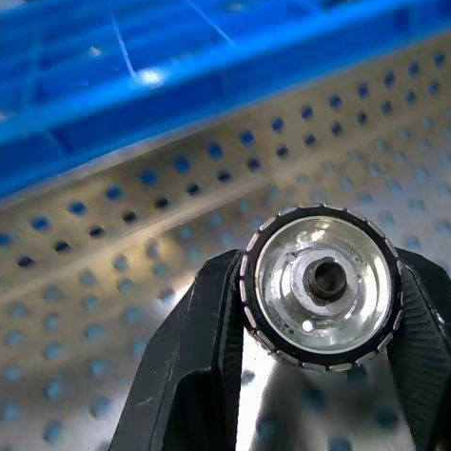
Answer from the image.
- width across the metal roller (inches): 1.4
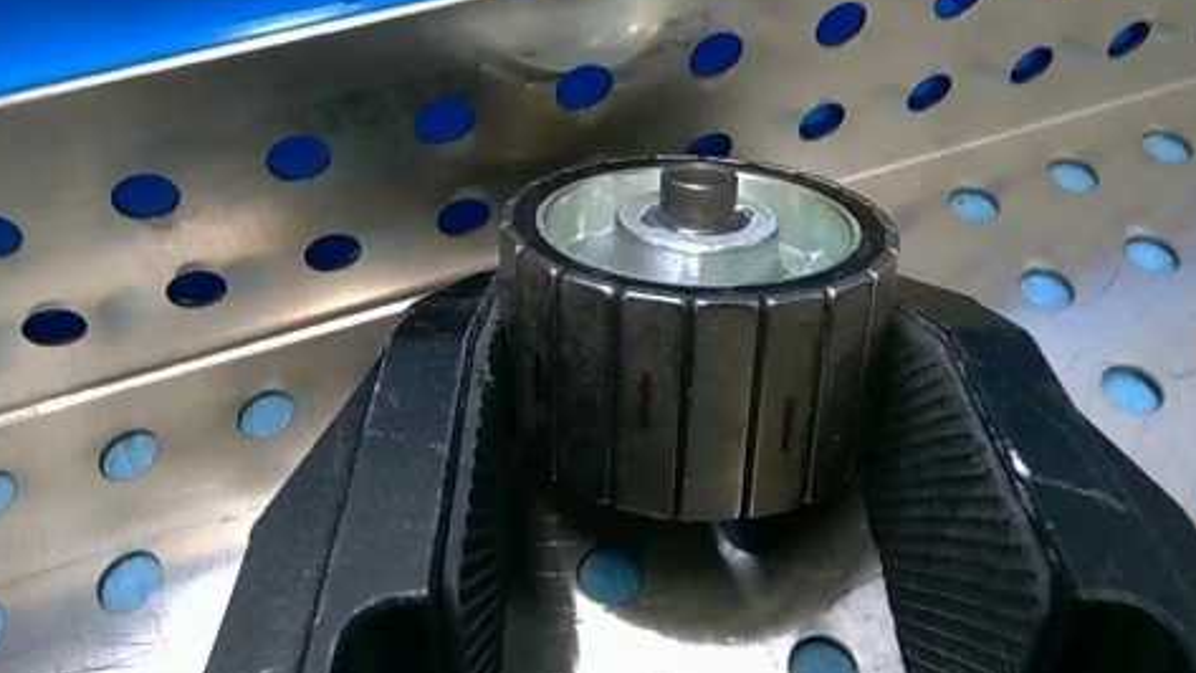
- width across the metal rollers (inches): 1.2
